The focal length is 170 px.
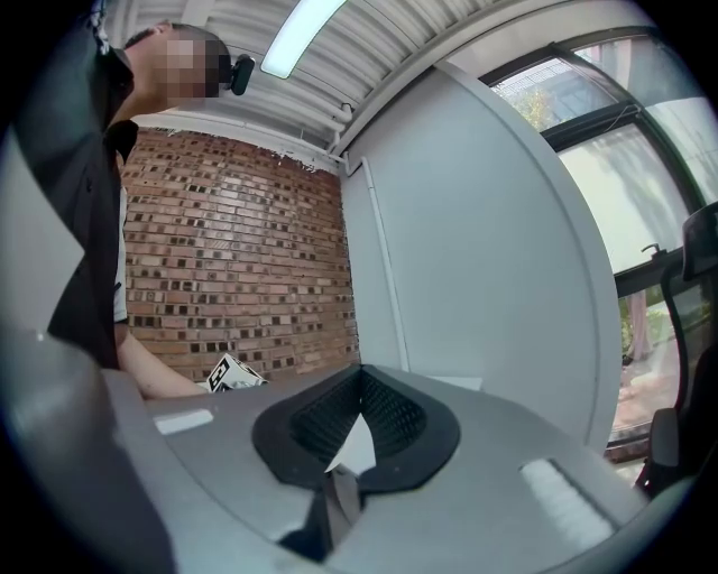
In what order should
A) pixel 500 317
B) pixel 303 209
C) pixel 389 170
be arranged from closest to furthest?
pixel 500 317, pixel 389 170, pixel 303 209

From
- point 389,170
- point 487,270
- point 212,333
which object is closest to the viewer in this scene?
point 487,270

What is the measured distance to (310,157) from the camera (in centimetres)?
135.7

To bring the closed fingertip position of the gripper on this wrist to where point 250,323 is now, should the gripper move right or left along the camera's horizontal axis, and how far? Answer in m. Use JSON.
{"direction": "left", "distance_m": 0.589}

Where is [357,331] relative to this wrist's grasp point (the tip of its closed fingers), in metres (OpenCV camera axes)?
(-0.033, 0.301, 1.115)

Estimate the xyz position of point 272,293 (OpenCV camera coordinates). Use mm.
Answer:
(-524, 57, 911)

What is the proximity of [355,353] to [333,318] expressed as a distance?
301mm

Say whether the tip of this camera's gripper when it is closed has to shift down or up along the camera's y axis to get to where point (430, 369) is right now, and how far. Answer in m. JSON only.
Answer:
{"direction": "down", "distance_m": 0.384}

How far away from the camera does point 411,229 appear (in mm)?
914

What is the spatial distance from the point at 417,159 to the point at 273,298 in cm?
120.2

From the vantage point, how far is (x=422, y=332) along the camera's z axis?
0.828 meters

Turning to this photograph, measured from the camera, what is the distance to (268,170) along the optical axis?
1.055 metres

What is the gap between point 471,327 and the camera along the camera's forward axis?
64.6 cm

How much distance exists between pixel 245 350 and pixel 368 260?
927 mm

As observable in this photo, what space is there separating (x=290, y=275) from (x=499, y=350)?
1.151 m

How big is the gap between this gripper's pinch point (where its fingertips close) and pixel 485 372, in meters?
0.772

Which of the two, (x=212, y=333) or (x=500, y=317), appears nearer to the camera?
(x=500, y=317)

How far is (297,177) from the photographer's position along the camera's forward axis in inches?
47.84

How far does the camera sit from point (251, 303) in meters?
0.826

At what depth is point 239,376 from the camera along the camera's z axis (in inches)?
8.32

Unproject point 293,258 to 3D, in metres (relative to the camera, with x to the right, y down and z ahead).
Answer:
(-0.451, -0.163, 1.050)

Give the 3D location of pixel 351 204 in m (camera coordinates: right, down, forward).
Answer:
(-0.094, -0.673, 1.367)

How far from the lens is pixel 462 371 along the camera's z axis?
647mm

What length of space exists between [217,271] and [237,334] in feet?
1.147

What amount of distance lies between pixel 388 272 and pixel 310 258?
543mm

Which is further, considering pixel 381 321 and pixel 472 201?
pixel 381 321

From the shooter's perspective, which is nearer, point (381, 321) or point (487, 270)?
point (487, 270)
